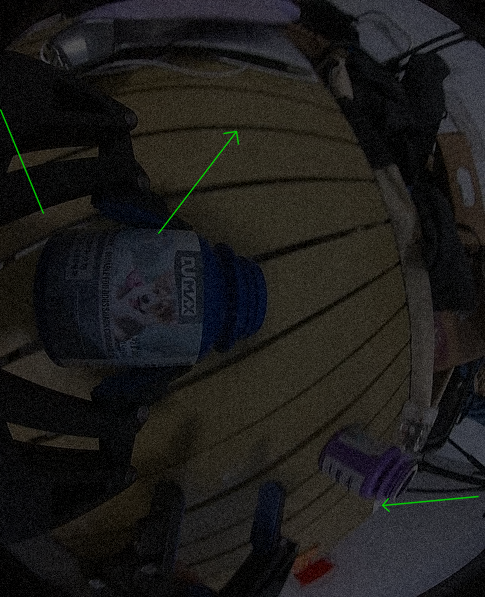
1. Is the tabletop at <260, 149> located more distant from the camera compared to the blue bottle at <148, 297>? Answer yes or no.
yes
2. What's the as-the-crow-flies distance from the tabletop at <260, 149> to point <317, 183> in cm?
6.4 centimeters
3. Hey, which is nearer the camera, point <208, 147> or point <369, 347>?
point <208, 147>
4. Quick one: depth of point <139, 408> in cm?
7.0 centimeters
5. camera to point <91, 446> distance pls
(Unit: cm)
10.5 centimeters
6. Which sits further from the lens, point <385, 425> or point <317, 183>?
point <385, 425>
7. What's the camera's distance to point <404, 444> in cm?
24.4 centimeters
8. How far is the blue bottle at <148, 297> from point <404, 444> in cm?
41.1 centimeters
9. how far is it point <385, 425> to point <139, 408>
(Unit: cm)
33.7 centimeters
